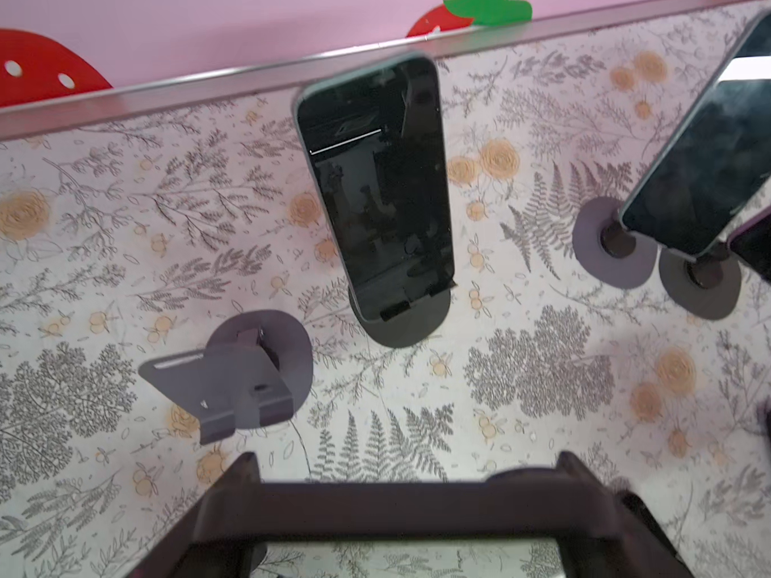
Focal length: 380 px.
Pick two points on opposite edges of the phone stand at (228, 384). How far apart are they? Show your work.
Real size ≈ 10.0 cm
Edges: (182, 408), (310, 342)
Size in pixels = √((310 - 182)² + (408 - 342)²) = 144 px
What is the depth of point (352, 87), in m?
0.167
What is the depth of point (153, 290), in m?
0.305
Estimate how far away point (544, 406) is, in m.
0.318
